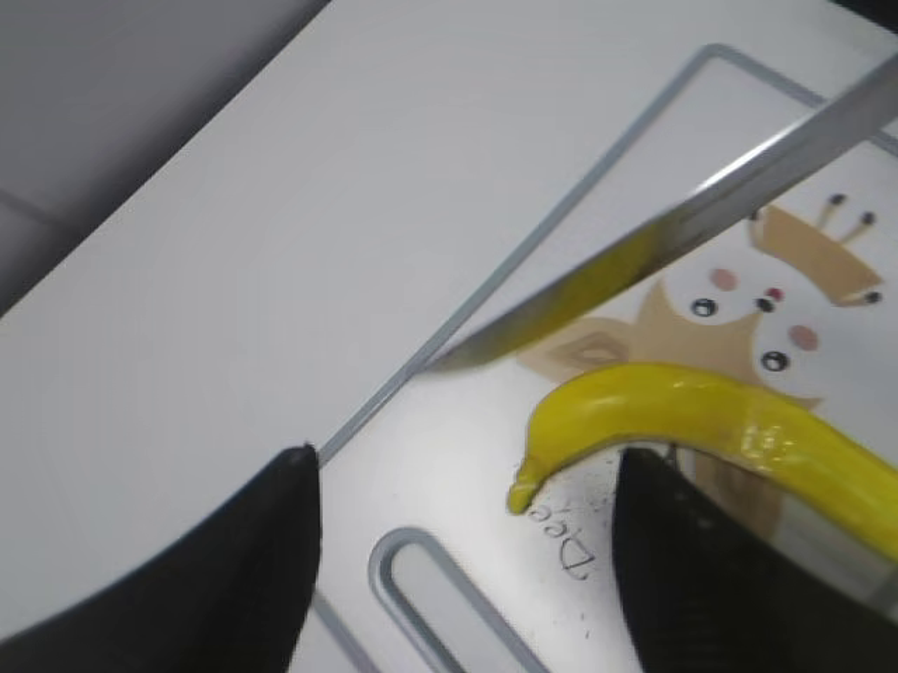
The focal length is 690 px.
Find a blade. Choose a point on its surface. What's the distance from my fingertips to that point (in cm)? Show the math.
Where the fingertips would meet: pixel (465, 502), depth ≈ 12.0 cm
Blade: pixel (674, 226), depth ≈ 35.2 cm
Ahead = object depth − fingertip depth = 35.2 − 12.0 = 23.2 cm
Right of the fingertips ≈ 11.0 cm
Down from the fingertips ≈ -7.8 cm
Total distance = √(ahead² + right² + down²) = √(23.2² + 11.0² + (-7.8)²) = 26.8 cm
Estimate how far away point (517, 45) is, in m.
0.408
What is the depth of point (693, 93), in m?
0.368
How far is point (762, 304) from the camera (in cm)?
33.0
